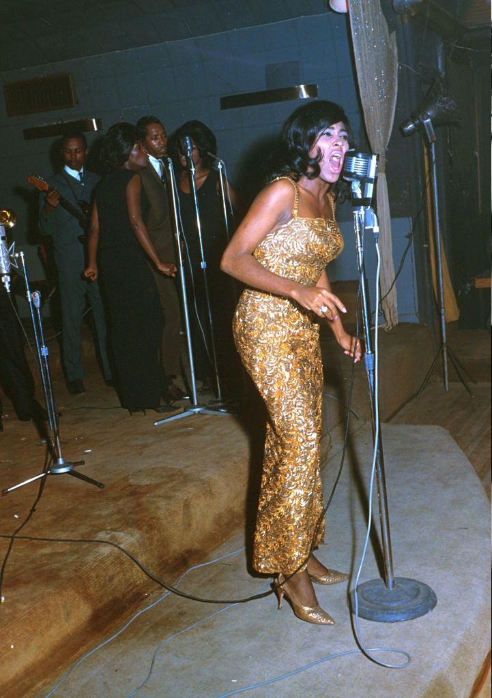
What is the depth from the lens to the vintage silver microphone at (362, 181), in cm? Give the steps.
Edge pixels: (362, 152), (355, 206)
Actual size across the view ≈ 15.6 cm
Size in the image = √((362 − 355)² + (206 − 152)²) = 54 px
Focal length ≈ 750 px
Distance from the camera = focal length × actual size ÷ size in the image = 750 × 15.6 ÷ 54 = 216.7 cm
